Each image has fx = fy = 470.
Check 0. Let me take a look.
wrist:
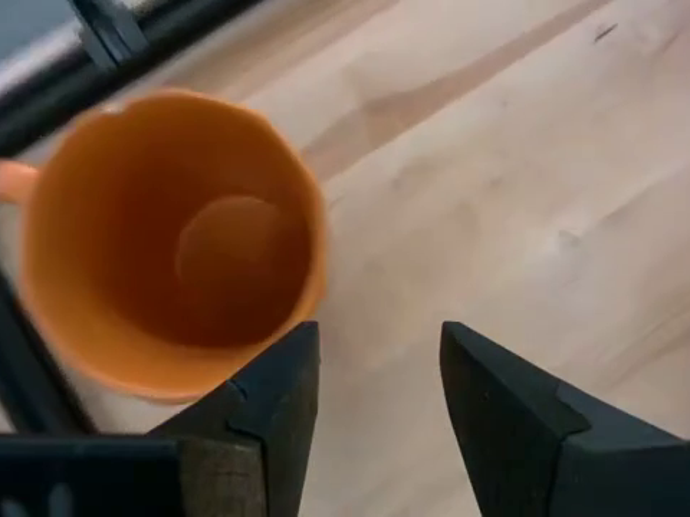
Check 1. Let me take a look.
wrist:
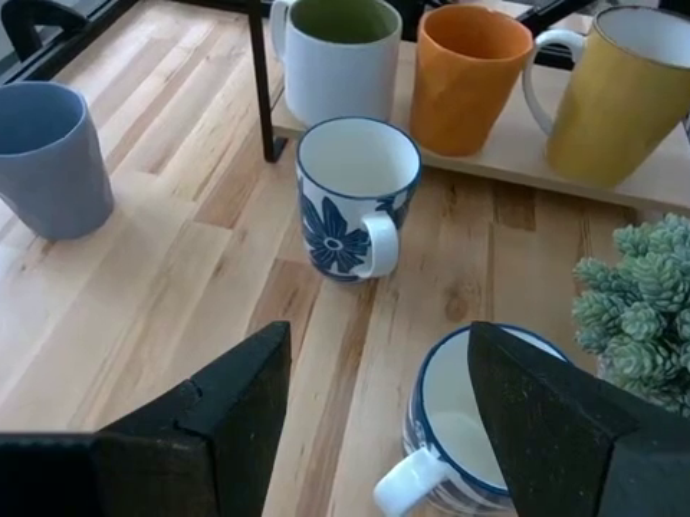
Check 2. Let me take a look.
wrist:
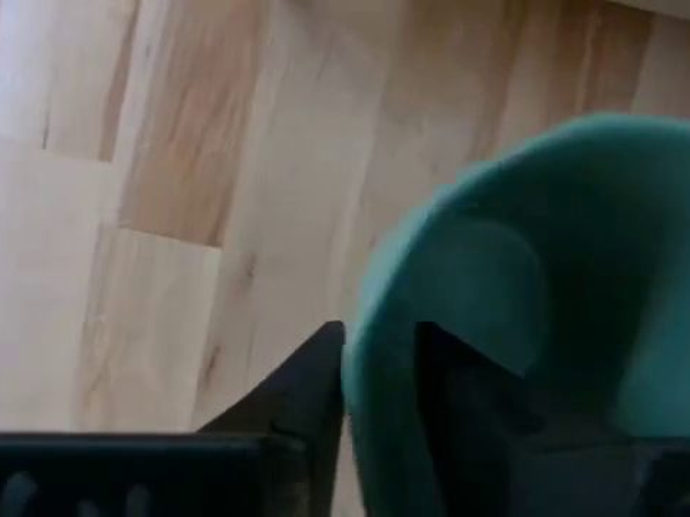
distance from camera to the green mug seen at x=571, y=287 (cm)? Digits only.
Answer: 14.4
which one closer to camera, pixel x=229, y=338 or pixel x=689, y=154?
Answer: pixel x=689, y=154
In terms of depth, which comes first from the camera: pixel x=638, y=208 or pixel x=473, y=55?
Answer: pixel x=638, y=208
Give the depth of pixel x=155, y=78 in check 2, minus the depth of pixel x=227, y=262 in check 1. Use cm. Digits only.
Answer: -22.8
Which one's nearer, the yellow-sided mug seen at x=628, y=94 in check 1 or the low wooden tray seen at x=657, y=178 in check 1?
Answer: yellow-sided mug
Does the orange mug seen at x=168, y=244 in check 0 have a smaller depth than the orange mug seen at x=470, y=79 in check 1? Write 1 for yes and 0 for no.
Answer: 1
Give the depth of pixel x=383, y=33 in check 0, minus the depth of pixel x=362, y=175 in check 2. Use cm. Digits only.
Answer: 6.9
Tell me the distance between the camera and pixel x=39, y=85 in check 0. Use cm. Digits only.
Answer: 21.9
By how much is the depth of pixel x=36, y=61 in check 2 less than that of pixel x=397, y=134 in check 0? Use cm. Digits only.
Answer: 7.2
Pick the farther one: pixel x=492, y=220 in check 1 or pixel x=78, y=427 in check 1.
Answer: pixel x=492, y=220 in check 1
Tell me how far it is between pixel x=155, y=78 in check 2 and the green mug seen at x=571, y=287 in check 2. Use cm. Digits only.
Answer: 15.4
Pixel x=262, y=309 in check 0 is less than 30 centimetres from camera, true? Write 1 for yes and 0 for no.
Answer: 1
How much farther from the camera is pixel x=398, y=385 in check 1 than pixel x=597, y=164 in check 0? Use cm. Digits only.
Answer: 10.5
